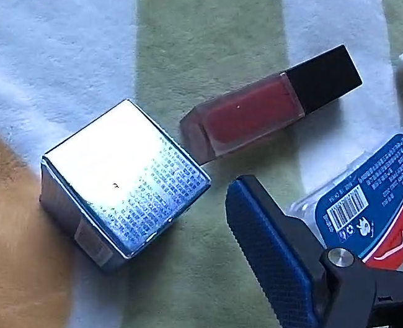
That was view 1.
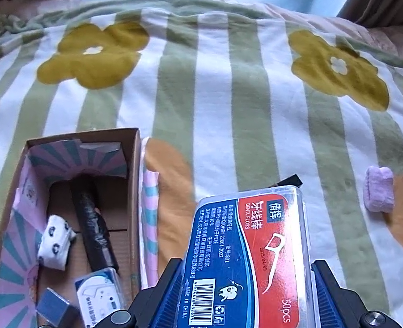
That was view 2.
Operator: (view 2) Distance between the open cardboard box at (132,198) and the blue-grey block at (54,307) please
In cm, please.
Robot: 16.4cm.
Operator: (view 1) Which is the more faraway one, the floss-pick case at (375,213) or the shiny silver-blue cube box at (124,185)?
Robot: The floss-pick case.
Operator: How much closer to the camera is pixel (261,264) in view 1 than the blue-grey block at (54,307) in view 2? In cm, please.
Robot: 15.3cm.
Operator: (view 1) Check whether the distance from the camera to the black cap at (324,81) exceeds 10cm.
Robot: Yes.
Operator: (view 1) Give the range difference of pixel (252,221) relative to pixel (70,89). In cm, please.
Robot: -2.2cm.
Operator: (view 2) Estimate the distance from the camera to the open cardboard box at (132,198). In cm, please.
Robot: 28.1cm.
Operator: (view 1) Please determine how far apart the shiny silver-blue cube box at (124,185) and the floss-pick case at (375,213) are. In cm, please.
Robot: 9.4cm.
